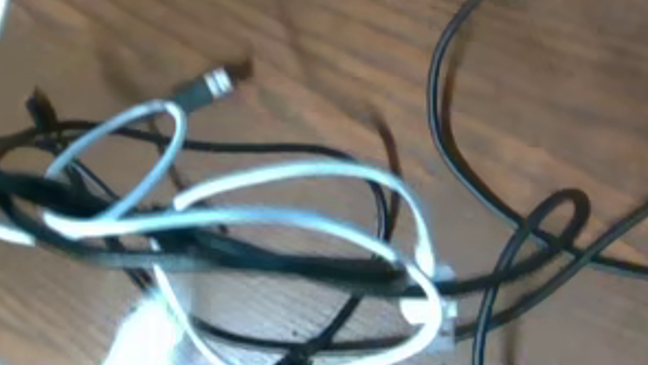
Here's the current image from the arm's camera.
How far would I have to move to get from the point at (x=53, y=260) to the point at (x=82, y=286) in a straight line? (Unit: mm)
26 mm.

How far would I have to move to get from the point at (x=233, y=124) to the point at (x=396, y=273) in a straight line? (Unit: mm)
118 mm.

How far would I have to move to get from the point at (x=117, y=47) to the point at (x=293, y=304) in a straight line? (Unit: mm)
186 mm.

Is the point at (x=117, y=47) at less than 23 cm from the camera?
No.

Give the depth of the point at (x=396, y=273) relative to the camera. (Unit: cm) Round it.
36 cm.

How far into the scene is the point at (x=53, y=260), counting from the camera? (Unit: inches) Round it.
16 in.

